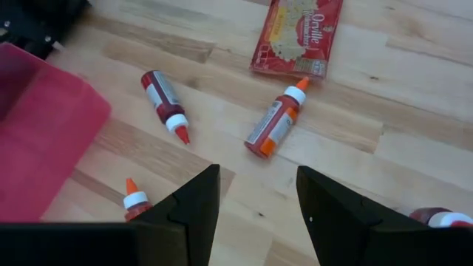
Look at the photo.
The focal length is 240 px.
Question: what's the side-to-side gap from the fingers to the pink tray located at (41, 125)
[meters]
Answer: left 0.326

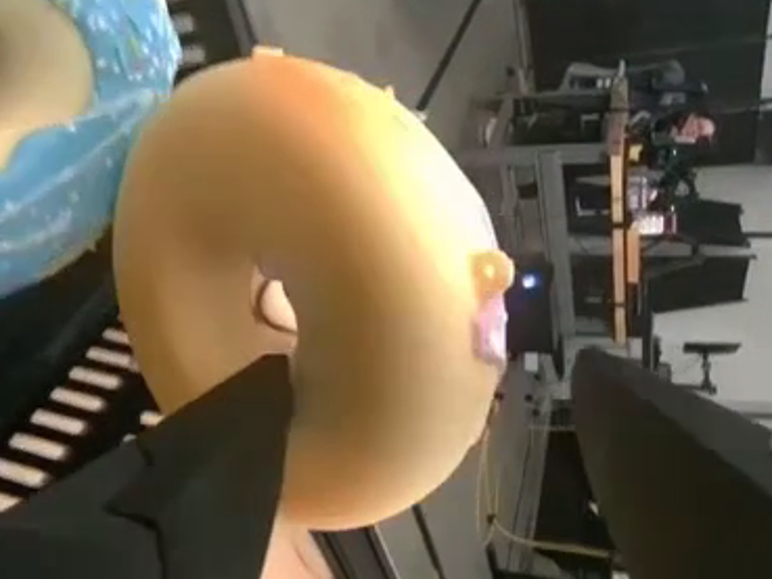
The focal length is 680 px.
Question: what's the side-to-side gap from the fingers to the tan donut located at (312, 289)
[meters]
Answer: left 0.020

